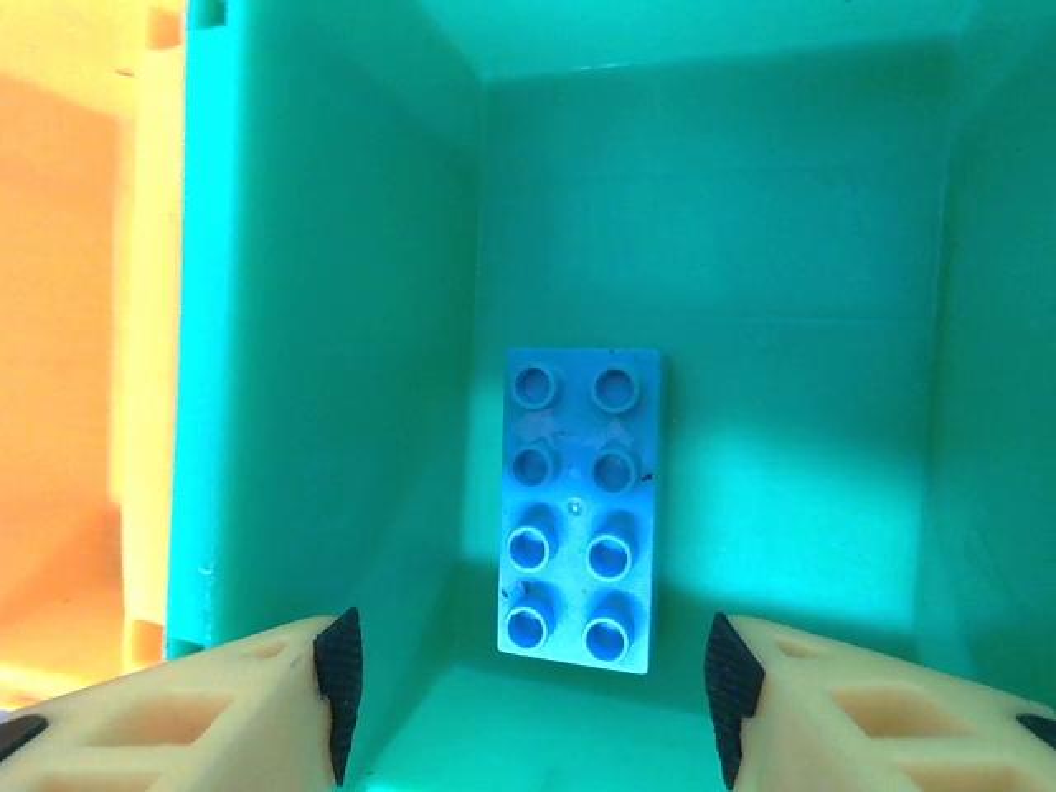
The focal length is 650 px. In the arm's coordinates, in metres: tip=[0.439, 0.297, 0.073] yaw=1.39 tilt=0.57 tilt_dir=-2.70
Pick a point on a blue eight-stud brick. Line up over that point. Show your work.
Blue eight-stud brick: at (578, 512)
Going straight down, the gripper lands at: (597, 582)
Error right in the image ≈ -0.004 m
Error up in the image ≈ 0.013 m
Image right, in the arm's axes = (cos(yaw), sin(yaw)) = (cos(1.39), sin(1.39)) = (0.180, 0.984)
Image up, in the arm's axes = (-sin(yaw), cos(yaw)) = (-0.984, 0.180)
Move = error right · image right + error up · image up = -0.004 · (0.180, 0.984) + 0.013 · (-0.984, 0.180) = (-0.014, -0.002) m
New position = tip + move = (0.439, 0.297) + (-0.014, -0.002) = (0.425, 0.295) m
Distance to move = √((-0.014)² + (-0.002)²) = 0.014 m
Already lined up (within 0.02 m)? 0.014 < 0.02, so yes
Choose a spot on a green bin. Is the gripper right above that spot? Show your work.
Green bin: at (330, 330)
Going straight down, the gripper lands at: (597, 582)
Error right in the image ≈ -0.035 m
Error up in the image ≈ 0.046 m
Image right, in the arm's axes = (cos(yaw), sin(yaw)) = (cos(1.39), sin(1.39)) = (0.180, 0.984)
Image up, in the arm's axes = (-sin(yaw), cos(yaw)) = (-0.984, 0.180)
Move = error right · image right + error up · image up = -0.035 · (0.180, 0.984) + 0.046 · (-0.984, 0.180) = (-0.052, -0.026) m
New position = tip + move = (0.439, 0.297) + (-0.052, -0.026) = (0.387, 0.271) m
Distance to move = √((-0.052)² + (-0.026)²) = 0.058 m
Lined up (within 0.02 m)? 0.058 ≥ 0.02, so no
